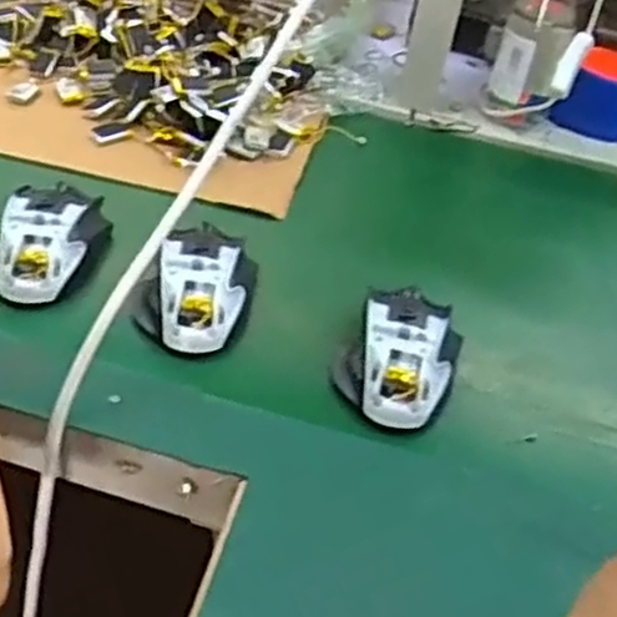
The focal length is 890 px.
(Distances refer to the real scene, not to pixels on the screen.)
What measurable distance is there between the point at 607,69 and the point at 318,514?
22.58 inches

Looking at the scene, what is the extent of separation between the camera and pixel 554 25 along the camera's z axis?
32.55 inches

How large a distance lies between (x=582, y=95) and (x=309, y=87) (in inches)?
10.60

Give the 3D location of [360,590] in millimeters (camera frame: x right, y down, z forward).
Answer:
(30, 159, 533)

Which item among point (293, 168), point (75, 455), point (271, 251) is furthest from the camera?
point (293, 168)

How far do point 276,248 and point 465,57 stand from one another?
0.44 meters

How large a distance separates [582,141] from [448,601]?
0.51 meters

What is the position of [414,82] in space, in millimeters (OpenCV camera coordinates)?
(105, -223, 869)

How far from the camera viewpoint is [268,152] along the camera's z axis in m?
0.76

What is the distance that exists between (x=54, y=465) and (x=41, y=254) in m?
0.15

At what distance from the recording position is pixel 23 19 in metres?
0.83

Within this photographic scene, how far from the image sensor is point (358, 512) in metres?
0.53

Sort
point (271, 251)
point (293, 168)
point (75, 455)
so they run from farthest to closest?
point (293, 168), point (271, 251), point (75, 455)

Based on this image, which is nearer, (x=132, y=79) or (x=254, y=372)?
(x=254, y=372)

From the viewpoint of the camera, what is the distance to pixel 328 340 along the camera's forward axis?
1.985 ft

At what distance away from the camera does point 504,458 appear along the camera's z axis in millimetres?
554

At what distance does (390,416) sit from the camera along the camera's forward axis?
548mm

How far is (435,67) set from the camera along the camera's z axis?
848 millimetres

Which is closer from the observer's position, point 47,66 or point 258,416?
point 258,416

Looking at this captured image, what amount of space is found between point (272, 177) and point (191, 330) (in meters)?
0.21

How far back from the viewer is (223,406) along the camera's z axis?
53.6 centimetres

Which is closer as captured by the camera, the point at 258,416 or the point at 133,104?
the point at 258,416

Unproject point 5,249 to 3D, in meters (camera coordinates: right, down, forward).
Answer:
(-0.202, -0.039, 0.592)
